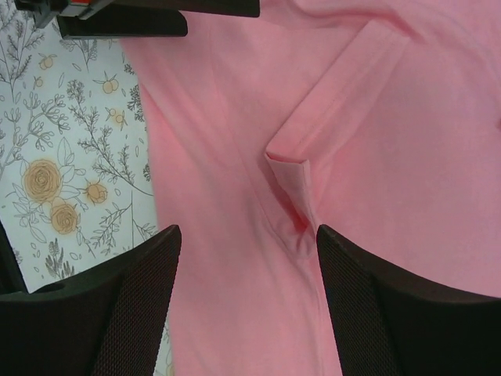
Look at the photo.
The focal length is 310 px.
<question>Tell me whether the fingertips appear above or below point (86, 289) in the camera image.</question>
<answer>Above.</answer>
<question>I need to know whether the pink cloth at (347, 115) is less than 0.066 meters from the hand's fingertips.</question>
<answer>No.</answer>
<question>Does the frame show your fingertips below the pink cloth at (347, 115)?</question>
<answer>Yes.</answer>
